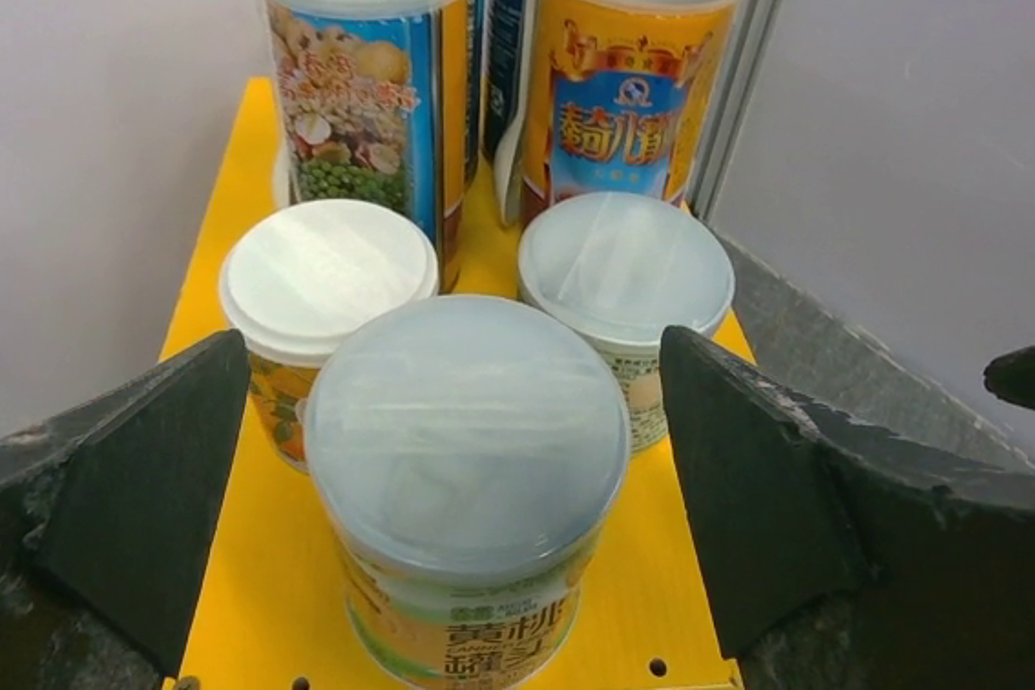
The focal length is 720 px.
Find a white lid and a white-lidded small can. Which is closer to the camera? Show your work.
White lid: pixel (470, 424), depth ≈ 15.9 cm
White-lidded small can: pixel (619, 265), depth ≈ 22.2 cm
Depths: 15.9 < 22.2
Answer: white lid
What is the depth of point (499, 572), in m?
0.142
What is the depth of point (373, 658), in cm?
20.1
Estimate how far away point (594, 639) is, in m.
0.207
